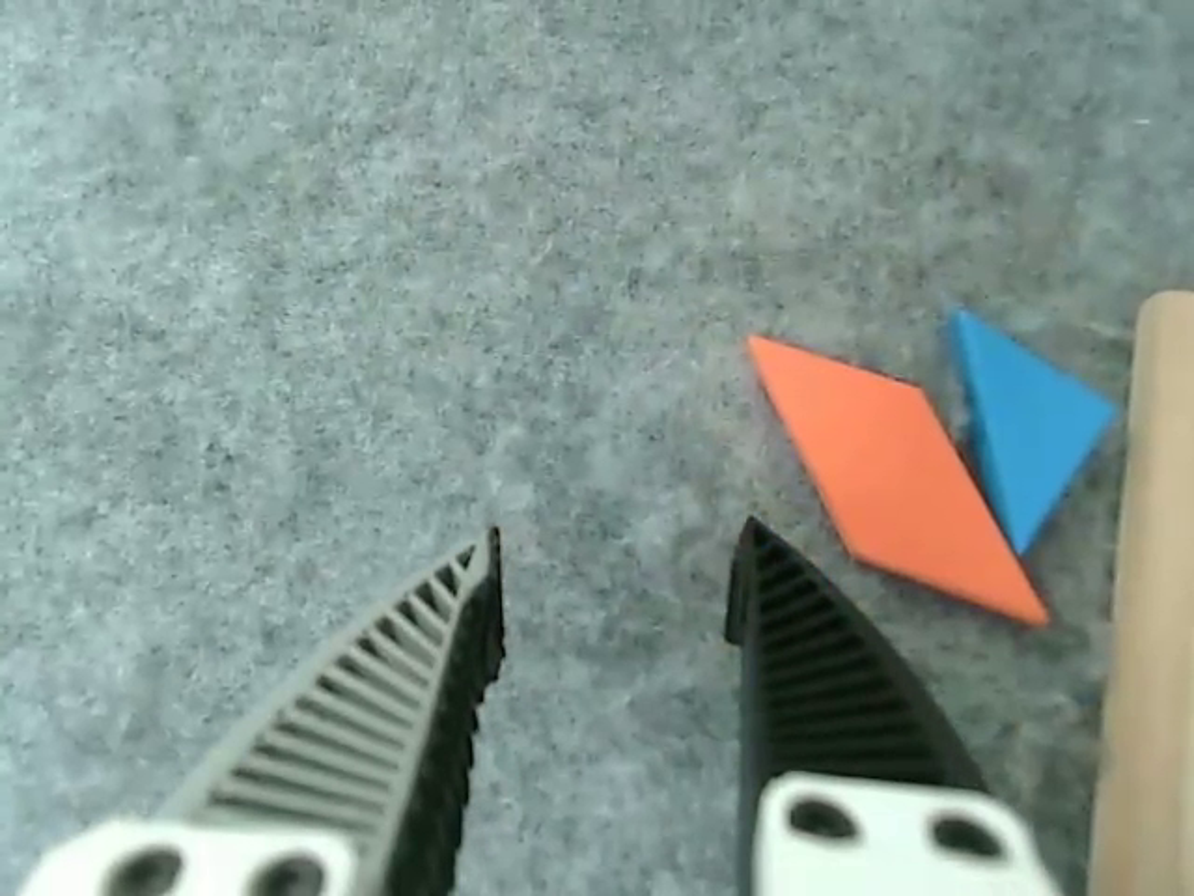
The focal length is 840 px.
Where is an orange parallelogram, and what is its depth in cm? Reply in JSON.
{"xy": [905, 504], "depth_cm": 16.0}
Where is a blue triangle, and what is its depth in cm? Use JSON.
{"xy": [1038, 420], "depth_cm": 15.9}
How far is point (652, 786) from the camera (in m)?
0.161
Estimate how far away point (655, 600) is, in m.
0.169
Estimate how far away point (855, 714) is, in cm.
9.2
